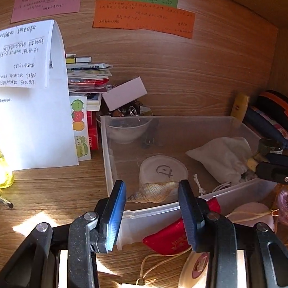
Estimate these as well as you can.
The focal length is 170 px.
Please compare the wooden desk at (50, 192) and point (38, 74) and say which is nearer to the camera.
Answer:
point (38, 74)
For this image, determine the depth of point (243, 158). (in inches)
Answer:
roughly 8.8 inches
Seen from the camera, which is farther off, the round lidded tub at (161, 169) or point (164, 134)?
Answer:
point (164, 134)
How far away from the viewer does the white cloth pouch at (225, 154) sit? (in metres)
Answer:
roughly 0.229 metres
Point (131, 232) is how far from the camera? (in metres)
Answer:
roughly 0.134 metres
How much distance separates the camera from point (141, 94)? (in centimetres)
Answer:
roughly 27.4 centimetres
